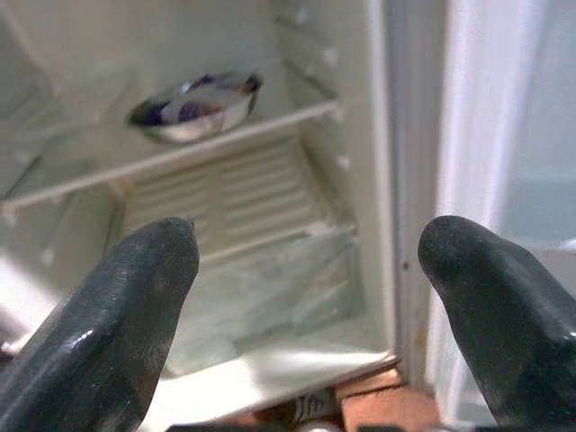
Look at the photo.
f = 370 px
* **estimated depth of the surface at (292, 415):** 812 mm
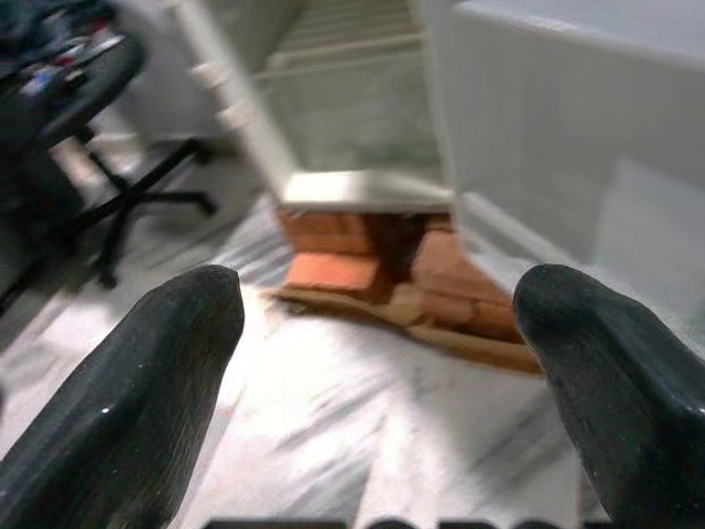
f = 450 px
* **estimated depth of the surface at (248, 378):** 985 mm
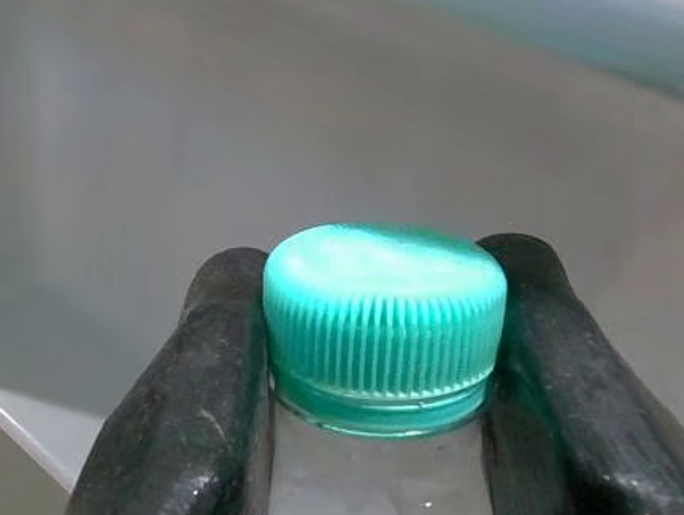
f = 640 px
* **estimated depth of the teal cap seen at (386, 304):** 68 mm
